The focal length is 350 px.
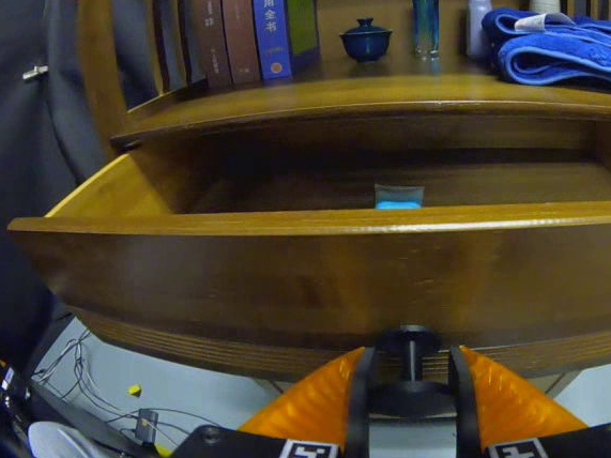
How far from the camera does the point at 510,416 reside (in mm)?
74

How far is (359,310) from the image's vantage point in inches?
5.42

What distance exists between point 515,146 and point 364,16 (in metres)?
0.336

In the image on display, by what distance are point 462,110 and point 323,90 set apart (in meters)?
0.127

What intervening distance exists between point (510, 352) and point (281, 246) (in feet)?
0.380

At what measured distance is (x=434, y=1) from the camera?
0.339 meters

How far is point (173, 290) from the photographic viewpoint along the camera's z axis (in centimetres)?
15.9

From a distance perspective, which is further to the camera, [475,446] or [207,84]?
[207,84]

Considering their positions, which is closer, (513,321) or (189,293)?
(513,321)

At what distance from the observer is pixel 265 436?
76 mm

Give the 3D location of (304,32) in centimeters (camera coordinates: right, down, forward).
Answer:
(-2.4, -31.2, 42.5)

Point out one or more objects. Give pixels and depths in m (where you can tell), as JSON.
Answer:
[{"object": "clear blue bottle", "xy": [424, 16]}, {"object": "wooden countertop", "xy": [366, 100], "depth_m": 0.233}, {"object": "wooden drawer", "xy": [408, 264], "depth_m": 0.119}, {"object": "small dark-blue lidded cup", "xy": [366, 39], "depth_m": 0.379}, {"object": "white bottle", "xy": [475, 14]}, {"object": "folded blue towel", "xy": [580, 56], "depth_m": 0.181}]

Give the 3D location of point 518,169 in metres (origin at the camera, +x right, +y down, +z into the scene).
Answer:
(0.218, -0.072, 0.310)

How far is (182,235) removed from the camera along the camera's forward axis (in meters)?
0.135

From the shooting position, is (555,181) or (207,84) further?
(207,84)

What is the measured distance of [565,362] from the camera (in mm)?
122

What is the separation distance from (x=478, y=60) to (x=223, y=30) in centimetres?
32.8

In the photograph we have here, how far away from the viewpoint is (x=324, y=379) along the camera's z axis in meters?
0.117
